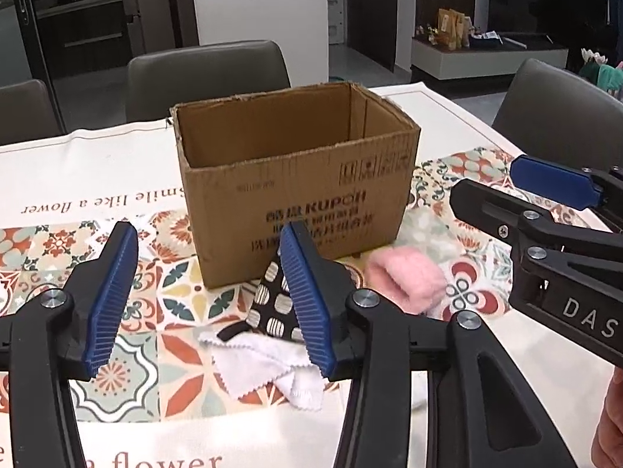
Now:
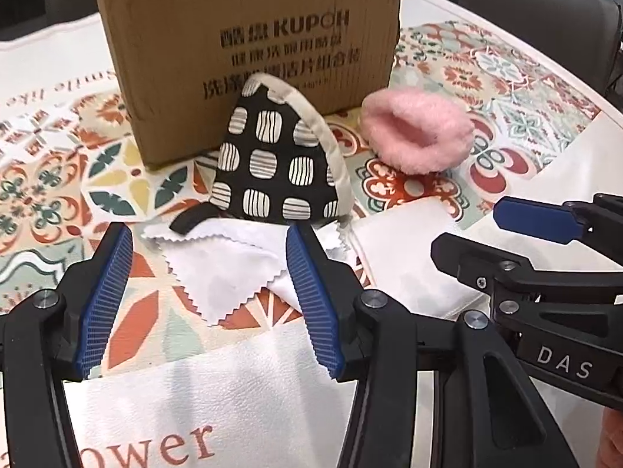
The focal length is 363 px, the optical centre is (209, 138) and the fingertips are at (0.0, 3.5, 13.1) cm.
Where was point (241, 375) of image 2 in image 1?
[247, 430]
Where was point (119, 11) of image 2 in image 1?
[197, 200]
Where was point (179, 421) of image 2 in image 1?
[204, 452]
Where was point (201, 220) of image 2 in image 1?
[238, 332]
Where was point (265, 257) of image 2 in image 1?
[274, 364]
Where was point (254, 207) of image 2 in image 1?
[273, 329]
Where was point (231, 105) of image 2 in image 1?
[269, 258]
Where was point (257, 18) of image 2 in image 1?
[293, 203]
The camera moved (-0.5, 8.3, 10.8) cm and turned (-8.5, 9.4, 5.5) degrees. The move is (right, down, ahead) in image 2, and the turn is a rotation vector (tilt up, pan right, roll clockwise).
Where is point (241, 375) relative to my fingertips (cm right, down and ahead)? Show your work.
In image 1: (247, 430)
Lens distortion: too large to triangulate
Depth by eye ≈ 15.1 cm
Right of the camera ≈ 1.6 cm
Down from the camera ≈ 11.7 cm
Offset = (right, down, depth) - fingertips = (1.6, 11.7, 15.1) - (0.0, 3.5, 13.1) = (1.6, 8.2, 2.0) cm
Between the fingers? no
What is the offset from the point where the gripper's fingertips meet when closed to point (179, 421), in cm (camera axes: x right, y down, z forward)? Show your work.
In image 1: (204, 452)
Lens distortion: too large to triangulate
Depth by eye ≈ 13.3 cm
Right of the camera ≈ -1.4 cm
Down from the camera ≈ 13.4 cm
Offset = (right, down, depth) - fingertips = (-1.4, 13.4, 13.3) - (0.0, 3.5, 13.1) = (-1.4, 9.9, 0.2) cm
Between the fingers? no
